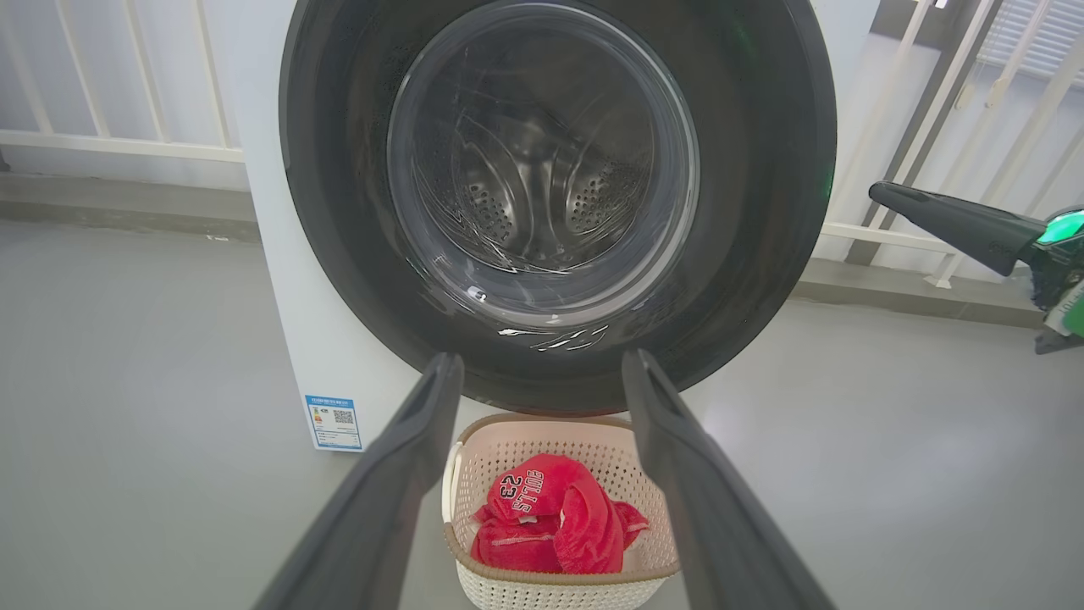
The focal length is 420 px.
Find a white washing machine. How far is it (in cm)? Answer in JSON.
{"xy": [536, 128], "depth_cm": 45.0}
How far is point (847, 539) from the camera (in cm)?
62.8
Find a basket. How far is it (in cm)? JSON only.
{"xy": [506, 439], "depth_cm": 59.5}
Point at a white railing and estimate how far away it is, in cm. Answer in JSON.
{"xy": [99, 142], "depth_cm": 117.2}
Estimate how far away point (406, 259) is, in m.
0.463
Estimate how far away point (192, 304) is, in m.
0.955
